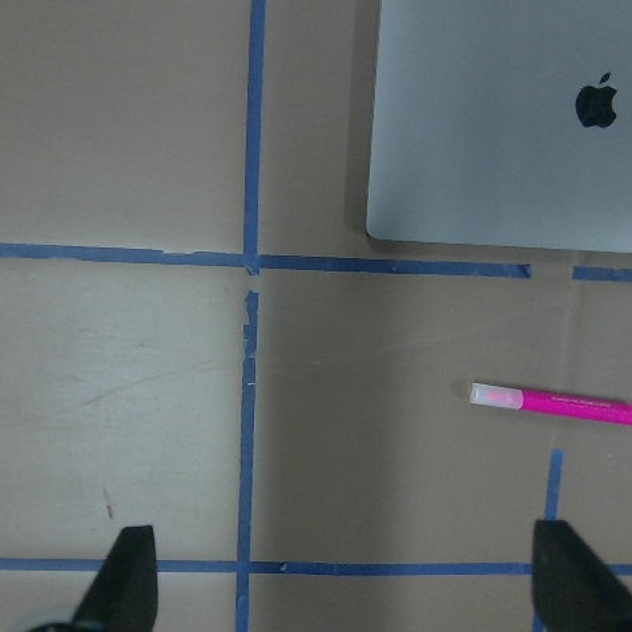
Query: Along the gripper's forward direction, how far do the fingertips have left to the pen?
1) 11.9 inches 2) 21.4 inches
Result: 1
Query: In order to align with the pen, should the arm translate left or right?
1) left 2) right
Result: 2
